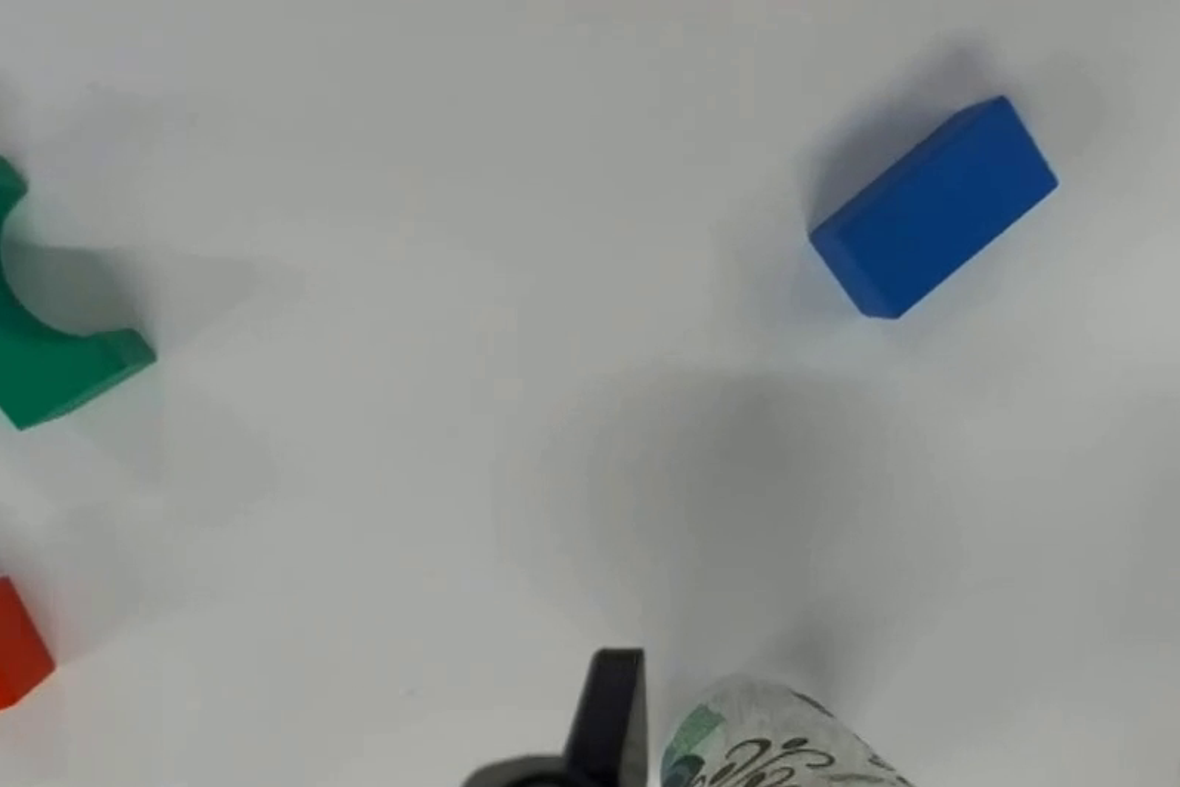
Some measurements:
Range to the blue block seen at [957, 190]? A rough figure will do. 29 cm
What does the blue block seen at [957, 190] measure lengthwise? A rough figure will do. 6 cm
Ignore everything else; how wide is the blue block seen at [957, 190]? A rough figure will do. 3 cm
